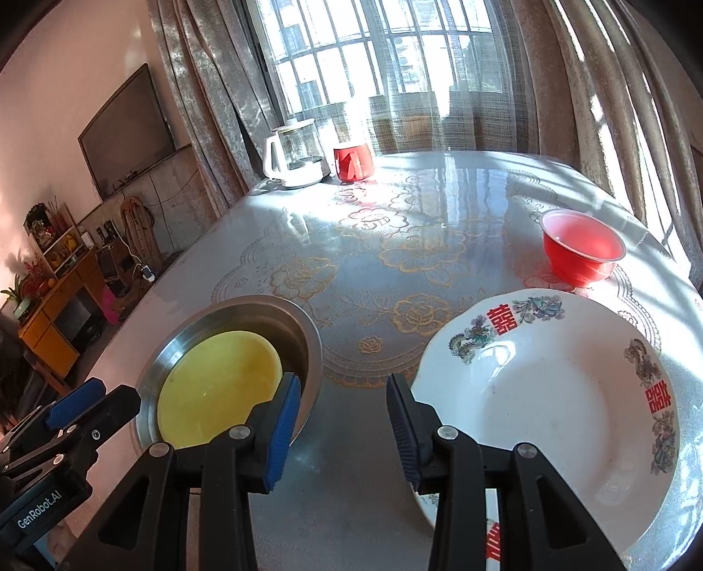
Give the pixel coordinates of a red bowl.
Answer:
[582, 253]

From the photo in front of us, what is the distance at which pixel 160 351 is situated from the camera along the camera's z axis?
0.680 feet

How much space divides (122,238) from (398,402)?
232.5 cm

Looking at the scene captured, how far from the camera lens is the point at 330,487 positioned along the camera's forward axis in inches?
5.74

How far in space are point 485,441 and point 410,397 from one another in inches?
3.51

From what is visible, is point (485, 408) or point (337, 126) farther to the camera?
point (337, 126)

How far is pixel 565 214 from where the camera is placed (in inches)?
10.24

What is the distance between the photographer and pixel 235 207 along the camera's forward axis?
68.3cm

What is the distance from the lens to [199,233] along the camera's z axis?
4.869 ft

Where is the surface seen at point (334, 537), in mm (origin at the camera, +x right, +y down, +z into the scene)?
(-9, 154, 117)

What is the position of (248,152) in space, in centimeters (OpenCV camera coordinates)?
(-41.1, -54.7, 97.3)

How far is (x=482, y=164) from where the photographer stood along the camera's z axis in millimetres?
590

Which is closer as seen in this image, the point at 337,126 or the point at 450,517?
the point at 450,517

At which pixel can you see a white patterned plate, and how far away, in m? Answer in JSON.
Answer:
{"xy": [551, 397], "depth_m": 0.142}

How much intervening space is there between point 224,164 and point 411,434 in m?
1.320

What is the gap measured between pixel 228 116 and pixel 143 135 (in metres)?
0.754

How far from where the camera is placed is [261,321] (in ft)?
0.758

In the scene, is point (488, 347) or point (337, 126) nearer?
point (488, 347)

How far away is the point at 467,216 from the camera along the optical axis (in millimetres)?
390
